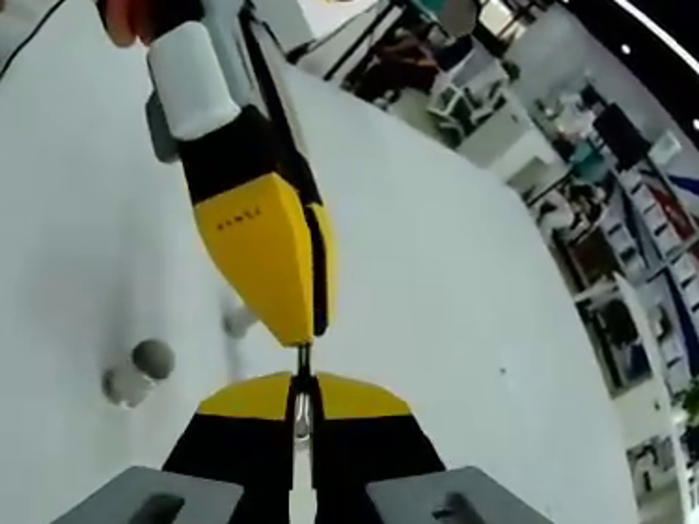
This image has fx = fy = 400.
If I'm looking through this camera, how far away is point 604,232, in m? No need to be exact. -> 4.36 m
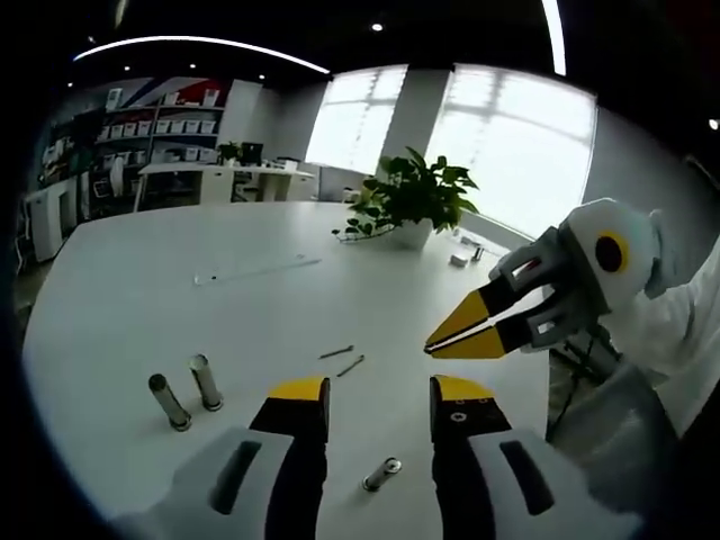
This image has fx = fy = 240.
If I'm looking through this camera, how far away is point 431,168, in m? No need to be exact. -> 0.77 m
